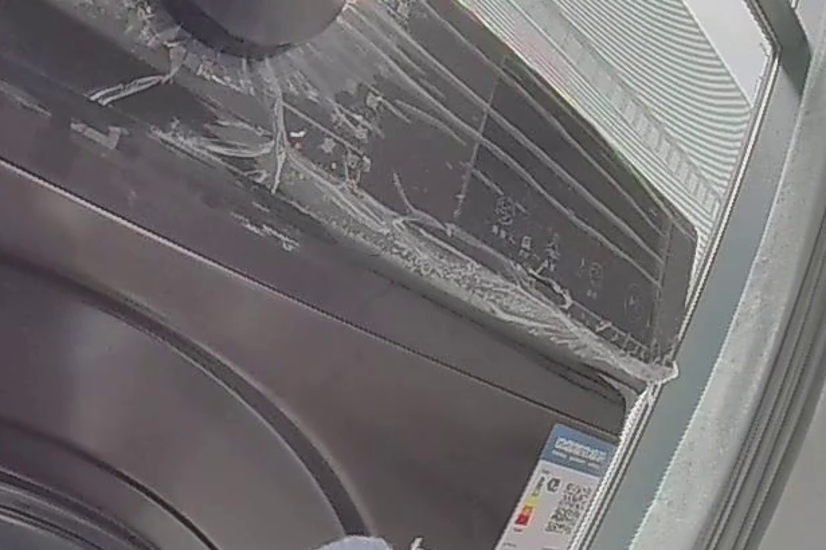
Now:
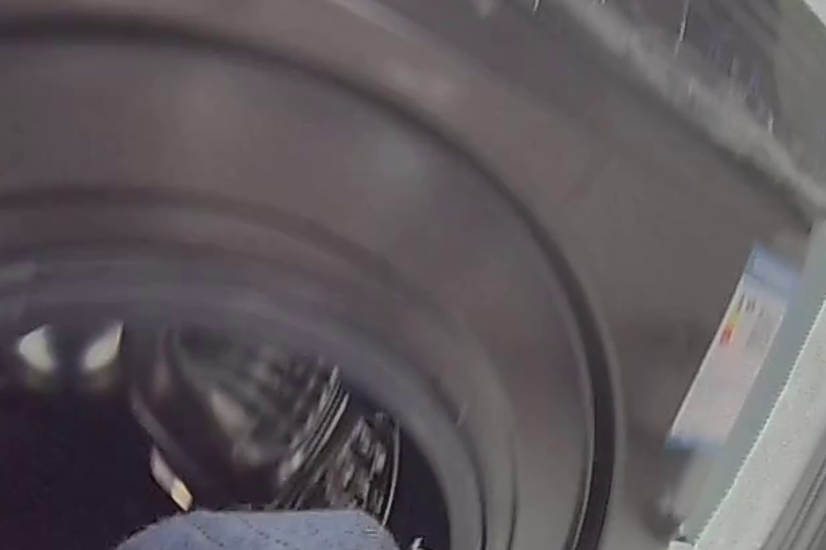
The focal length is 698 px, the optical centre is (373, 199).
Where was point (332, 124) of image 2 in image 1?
[36, 312]
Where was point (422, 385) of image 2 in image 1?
out of view
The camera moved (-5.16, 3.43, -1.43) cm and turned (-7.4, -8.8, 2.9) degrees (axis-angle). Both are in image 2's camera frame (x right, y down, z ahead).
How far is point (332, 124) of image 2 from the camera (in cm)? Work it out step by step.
Match in image 1: (36, 312)
Lens distortion: too large to triangulate
Estimated depth ~ 21.3 cm
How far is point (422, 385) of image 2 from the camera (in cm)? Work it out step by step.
Match in image 1: out of view, so can't triangulate
Estimated depth ~ 25.0 cm
